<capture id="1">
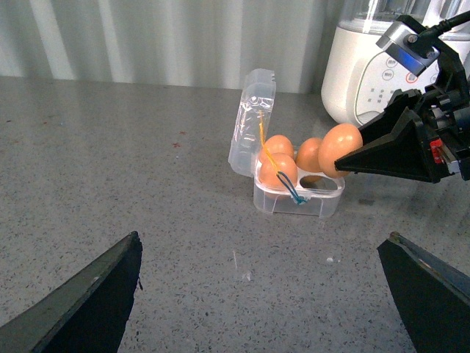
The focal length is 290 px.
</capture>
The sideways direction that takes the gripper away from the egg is left.
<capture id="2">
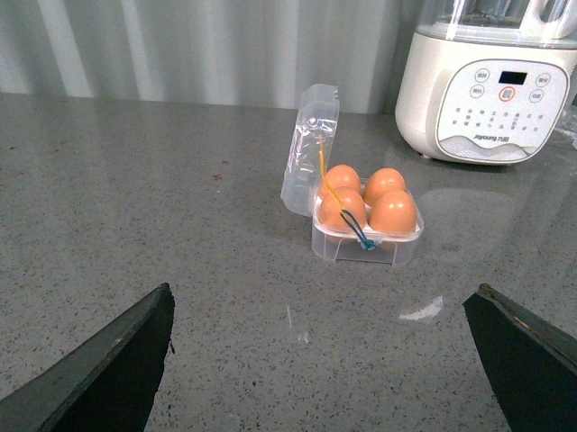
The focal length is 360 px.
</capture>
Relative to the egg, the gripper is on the left.
